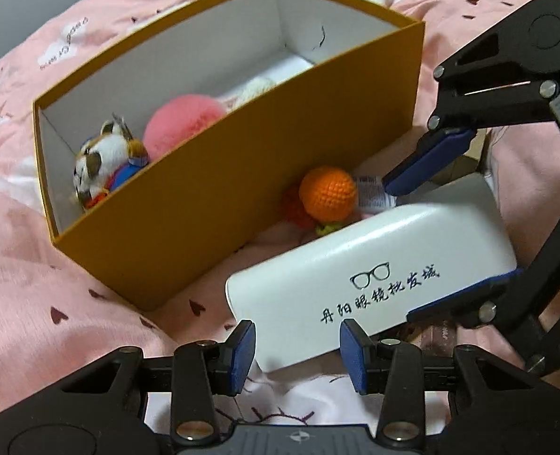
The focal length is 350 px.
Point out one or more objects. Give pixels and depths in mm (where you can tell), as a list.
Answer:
- pink pom-pom (180, 123): 231 mm
- yellow box (227, 193): 228 mm
- orange crocheted ball (327, 192): 240 mm
- plush dog (105, 165): 227 mm
- pink printed bedsheet (15, 283): 172 mm
- white glasses case (368, 259)

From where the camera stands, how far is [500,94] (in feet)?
0.388

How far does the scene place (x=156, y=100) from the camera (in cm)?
36.5

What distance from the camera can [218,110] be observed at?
0.797 feet

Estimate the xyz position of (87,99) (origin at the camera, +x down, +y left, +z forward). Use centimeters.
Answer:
(-13.5, 20.2, 31.0)

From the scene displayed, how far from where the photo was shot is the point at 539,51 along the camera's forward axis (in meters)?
0.099

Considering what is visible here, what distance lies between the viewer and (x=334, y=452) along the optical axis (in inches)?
2.00

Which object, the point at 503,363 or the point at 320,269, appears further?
the point at 320,269

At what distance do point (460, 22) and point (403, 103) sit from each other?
13.4 cm

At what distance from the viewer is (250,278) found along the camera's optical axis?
0.626ft

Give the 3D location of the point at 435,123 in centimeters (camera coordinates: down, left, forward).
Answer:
(-5.1, -7.4, 15.3)

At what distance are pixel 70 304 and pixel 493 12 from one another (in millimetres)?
450

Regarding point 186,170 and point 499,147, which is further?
point 499,147

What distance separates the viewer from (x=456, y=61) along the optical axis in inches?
5.62

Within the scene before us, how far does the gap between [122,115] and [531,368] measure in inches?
16.03

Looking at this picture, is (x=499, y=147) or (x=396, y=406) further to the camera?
(x=499, y=147)

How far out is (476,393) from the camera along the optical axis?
0.066m

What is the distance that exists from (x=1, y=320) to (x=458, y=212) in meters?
0.256
